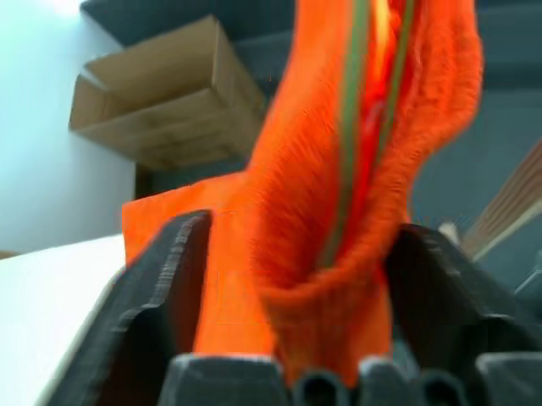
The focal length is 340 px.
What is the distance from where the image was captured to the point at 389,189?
8.1 cm

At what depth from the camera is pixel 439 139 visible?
0.081 metres

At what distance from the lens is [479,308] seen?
0.061 m

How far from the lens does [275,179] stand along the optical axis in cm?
8.2

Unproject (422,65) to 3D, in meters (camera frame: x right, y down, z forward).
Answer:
(0.041, -0.037, 0.088)

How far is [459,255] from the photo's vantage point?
7.2 cm

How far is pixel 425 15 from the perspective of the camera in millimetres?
89

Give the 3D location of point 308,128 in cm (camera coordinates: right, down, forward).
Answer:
(1.1, -1.9, 8.6)

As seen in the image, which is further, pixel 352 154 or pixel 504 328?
pixel 352 154

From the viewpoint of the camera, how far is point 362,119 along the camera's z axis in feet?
0.284

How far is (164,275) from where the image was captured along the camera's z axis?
66mm

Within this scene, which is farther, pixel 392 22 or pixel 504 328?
pixel 392 22

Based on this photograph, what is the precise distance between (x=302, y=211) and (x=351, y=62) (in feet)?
0.141

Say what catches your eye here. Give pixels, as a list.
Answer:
- thin grey-green wire [349,128]
- cardboard box [162,94]

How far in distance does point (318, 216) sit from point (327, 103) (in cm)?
3.0

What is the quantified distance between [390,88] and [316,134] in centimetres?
2.4

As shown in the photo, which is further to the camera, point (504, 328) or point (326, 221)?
point (326, 221)

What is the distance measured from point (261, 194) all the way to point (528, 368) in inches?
2.35
